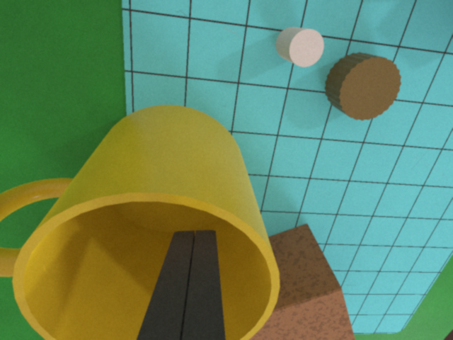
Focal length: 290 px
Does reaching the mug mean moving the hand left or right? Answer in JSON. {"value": "left"}
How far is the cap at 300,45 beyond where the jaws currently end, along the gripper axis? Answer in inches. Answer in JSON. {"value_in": 2.3}
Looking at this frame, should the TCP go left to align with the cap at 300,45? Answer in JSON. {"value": false}
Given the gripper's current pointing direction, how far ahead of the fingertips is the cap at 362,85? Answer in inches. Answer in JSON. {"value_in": 2.6}
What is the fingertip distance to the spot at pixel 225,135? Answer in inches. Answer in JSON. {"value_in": 2.6}
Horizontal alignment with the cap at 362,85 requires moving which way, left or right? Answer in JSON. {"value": "right"}
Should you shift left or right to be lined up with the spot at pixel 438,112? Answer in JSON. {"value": "right"}
